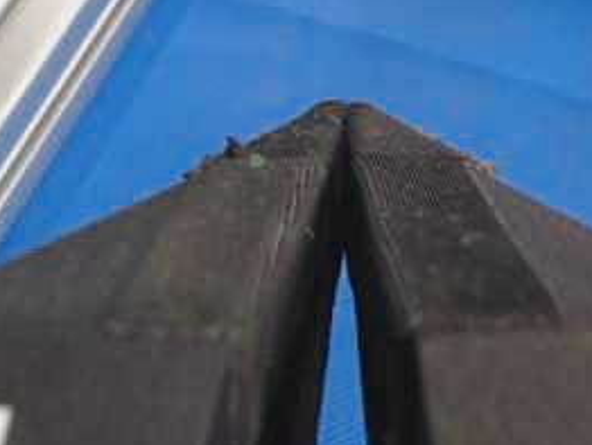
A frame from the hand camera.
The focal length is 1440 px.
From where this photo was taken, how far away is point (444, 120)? 31.1 centimeters
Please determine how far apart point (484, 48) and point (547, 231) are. 22.9 centimeters
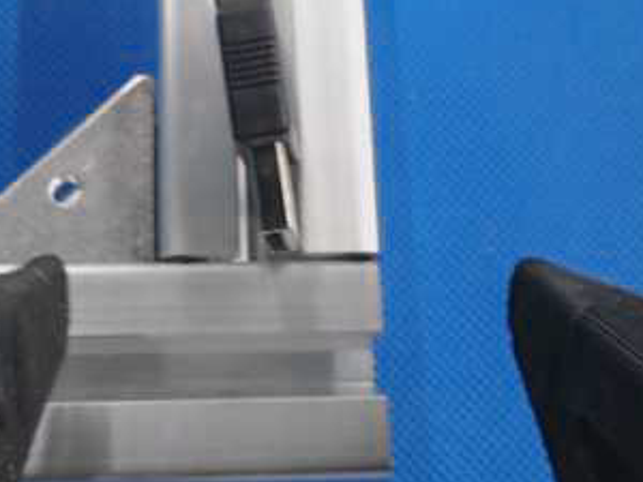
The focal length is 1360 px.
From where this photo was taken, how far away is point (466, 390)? 20.7 centimeters
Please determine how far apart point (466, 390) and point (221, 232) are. 4.9 centimeters
